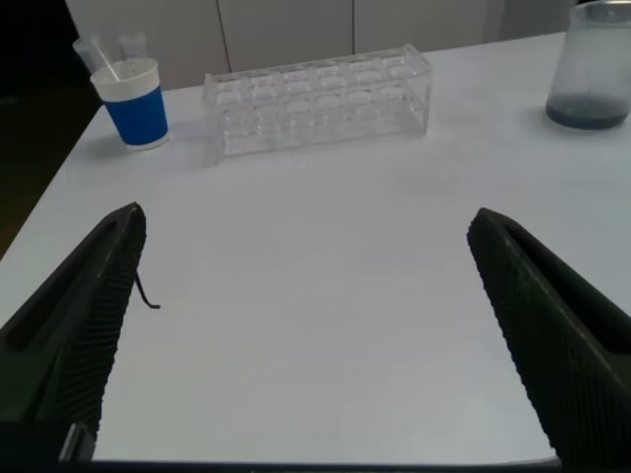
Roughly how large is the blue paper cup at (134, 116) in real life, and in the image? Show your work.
Physical size ≈ 10.1 cm
Edge pixels: (122, 62), (141, 148)
Apparent size = sqrt((141 - 122)^2 + (148 - 62)^2) = 88 px
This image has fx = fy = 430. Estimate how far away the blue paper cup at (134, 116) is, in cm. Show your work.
Distance = focal length * physical size / apparent size = 430 * 10.1 / 88 = 49.4 cm
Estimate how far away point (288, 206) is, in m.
0.402
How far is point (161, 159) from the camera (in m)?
0.501
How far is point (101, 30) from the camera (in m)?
1.185
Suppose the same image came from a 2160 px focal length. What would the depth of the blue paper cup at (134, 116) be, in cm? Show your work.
Distance = focal length * physical size / apparent size = 2160 * 10.1 / 88 = 247.9 cm
